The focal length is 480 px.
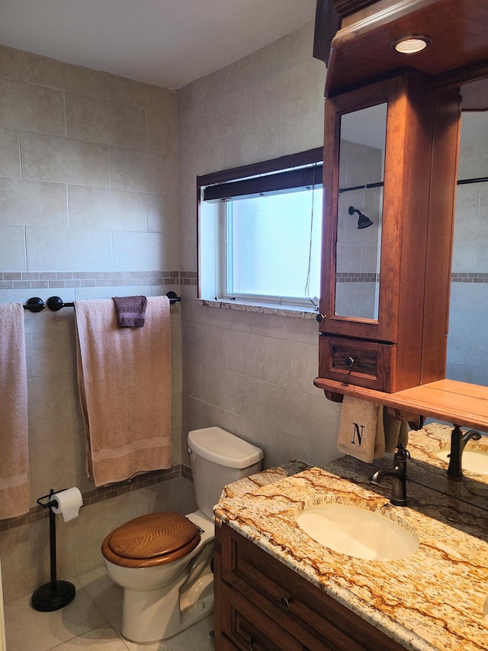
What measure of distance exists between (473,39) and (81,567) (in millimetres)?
2639

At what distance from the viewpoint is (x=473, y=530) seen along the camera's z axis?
1.25 metres

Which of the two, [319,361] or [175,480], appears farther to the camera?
[175,480]

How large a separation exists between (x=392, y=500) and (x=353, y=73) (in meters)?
1.18

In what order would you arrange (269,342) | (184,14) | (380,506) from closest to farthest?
1. (380,506)
2. (184,14)
3. (269,342)

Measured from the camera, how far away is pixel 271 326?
2082 mm

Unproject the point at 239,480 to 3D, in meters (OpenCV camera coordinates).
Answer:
(-0.02, 0.61, 1.91)

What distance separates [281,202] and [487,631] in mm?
1738

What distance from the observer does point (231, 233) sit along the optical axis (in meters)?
2.49

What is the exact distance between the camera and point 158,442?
2.52 metres

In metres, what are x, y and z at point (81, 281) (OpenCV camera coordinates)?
(-0.78, -0.21, 2.30)

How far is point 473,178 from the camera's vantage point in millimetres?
1234

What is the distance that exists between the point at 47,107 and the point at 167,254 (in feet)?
2.85

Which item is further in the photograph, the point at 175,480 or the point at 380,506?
the point at 175,480

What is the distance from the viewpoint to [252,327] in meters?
2.19

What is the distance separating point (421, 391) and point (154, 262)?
165cm

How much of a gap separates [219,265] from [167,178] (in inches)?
21.3

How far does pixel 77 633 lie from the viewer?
6.80ft

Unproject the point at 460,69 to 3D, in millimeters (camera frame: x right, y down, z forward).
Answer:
(547, -648, 1219)

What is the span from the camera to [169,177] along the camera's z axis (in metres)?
2.57

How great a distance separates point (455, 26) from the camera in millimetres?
1035

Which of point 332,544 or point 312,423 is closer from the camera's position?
point 332,544

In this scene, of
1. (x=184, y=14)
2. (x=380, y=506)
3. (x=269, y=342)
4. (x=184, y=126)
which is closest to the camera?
(x=380, y=506)
